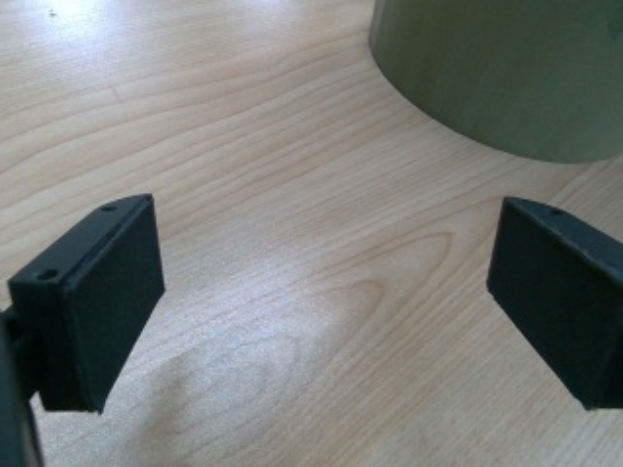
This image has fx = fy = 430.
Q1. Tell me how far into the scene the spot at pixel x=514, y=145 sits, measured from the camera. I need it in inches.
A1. Maybe 7.9 in.

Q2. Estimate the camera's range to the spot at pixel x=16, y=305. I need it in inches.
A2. Close to 2.6 in.

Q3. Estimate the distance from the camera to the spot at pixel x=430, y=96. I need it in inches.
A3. Estimated at 8.1 in.

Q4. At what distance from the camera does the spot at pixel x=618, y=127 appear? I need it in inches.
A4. The camera is 7.5 in from the spot at pixel x=618, y=127.

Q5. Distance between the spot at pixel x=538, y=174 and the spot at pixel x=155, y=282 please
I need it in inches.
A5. 7.1 in

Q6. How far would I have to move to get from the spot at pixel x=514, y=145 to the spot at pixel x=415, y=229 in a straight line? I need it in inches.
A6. ~3.0 in

